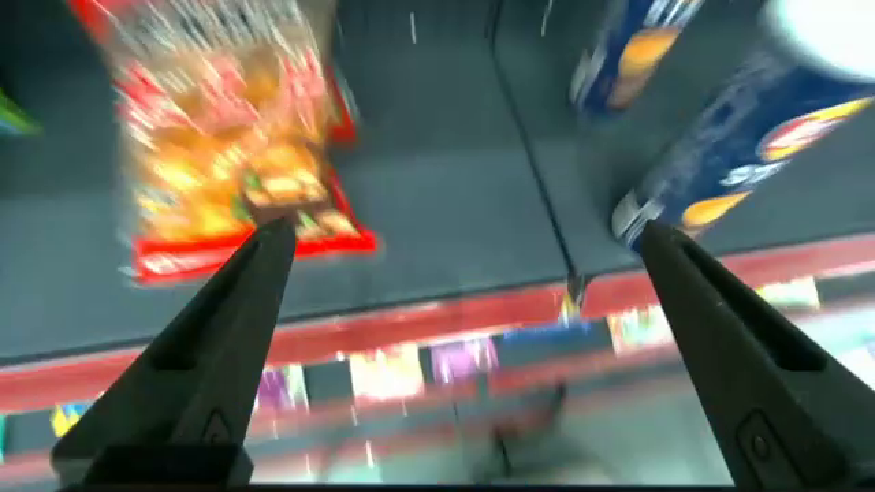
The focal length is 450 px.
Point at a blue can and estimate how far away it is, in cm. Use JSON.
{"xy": [790, 94], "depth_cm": 22.5}
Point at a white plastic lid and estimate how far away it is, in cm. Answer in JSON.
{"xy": [825, 28], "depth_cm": 20.7}
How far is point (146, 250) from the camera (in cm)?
31.8
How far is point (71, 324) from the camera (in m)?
0.313
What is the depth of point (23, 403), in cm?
30.9
